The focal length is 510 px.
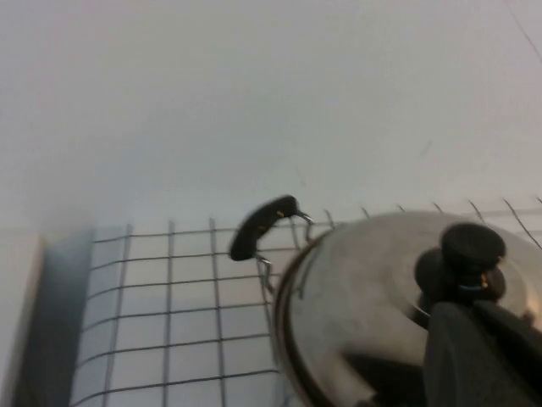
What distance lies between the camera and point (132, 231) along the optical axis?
62.6cm

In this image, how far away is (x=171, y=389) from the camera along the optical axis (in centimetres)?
45.4

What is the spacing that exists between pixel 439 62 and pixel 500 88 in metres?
0.092

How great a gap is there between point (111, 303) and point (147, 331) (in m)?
0.058

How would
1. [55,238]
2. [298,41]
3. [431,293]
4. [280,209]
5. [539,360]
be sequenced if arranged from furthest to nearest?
[55,238], [298,41], [280,209], [431,293], [539,360]

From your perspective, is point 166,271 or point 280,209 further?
point 166,271

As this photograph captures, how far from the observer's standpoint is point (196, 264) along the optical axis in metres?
0.586

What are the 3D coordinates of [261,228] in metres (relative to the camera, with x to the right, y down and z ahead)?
(-0.005, 0.014, 0.398)

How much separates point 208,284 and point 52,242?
8.35 inches

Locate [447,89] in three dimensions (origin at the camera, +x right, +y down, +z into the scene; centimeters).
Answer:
(20.4, -13.8, 58.7)

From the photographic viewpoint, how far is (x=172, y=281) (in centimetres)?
56.1

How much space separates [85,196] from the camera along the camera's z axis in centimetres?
59.6

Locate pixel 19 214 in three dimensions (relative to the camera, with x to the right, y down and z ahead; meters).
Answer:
(-0.287, 0.005, 0.597)

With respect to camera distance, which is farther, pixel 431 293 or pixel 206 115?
pixel 206 115

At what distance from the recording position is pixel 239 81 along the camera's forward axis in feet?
1.765

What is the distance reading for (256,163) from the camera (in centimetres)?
60.7

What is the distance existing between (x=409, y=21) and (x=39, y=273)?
0.495 m

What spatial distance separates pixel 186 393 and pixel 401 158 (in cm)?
37.6

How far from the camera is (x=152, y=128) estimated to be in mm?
555

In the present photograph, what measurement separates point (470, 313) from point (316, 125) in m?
0.499

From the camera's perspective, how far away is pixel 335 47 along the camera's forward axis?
0.531 metres

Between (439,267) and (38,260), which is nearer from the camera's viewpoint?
(439,267)

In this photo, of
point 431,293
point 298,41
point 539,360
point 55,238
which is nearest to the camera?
point 539,360
